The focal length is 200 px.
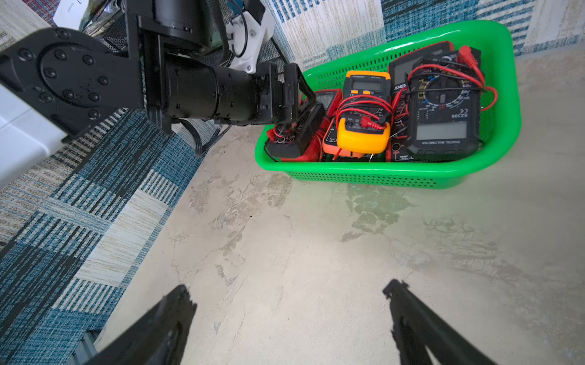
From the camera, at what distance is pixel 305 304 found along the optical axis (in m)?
0.316

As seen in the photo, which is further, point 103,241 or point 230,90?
point 103,241

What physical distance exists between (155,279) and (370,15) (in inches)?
29.63

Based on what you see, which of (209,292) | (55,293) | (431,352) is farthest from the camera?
(55,293)

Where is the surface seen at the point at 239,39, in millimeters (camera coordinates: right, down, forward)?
(-78, -210, 327)

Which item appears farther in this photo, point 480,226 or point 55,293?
point 55,293

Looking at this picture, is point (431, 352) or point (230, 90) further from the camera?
point (230, 90)

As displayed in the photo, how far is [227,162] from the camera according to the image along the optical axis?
0.650 meters

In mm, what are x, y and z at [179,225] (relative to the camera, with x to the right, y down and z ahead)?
(-319, 123, 602)

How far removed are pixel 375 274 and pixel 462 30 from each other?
0.369 metres

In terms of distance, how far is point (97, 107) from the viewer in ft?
0.535

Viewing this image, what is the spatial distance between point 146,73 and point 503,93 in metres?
0.368

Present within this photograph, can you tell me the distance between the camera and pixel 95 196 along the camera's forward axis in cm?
56.6

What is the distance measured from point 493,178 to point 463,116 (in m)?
0.122

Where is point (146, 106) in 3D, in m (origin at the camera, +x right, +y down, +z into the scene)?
(-0.128, -0.062, 0.185)

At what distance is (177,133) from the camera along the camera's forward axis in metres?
0.736

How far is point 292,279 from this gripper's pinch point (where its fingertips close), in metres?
0.272

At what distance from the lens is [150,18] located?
0.545ft

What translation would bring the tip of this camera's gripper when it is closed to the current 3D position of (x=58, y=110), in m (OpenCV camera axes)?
(-0.172, -0.099, 0.057)

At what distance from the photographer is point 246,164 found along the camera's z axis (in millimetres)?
592

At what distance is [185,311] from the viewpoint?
0.299ft

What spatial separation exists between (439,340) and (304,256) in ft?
0.998

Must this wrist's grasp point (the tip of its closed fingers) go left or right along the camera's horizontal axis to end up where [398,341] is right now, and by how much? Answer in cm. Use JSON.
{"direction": "right", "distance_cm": 4.6}

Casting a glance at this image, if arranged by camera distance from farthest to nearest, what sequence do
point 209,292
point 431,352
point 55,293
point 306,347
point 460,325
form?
1. point 55,293
2. point 209,292
3. point 306,347
4. point 460,325
5. point 431,352

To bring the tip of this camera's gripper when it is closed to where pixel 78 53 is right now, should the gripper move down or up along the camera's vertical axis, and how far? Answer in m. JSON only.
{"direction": "up", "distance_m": 0.137}

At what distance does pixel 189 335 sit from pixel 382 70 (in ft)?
2.002

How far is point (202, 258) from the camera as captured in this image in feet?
1.583
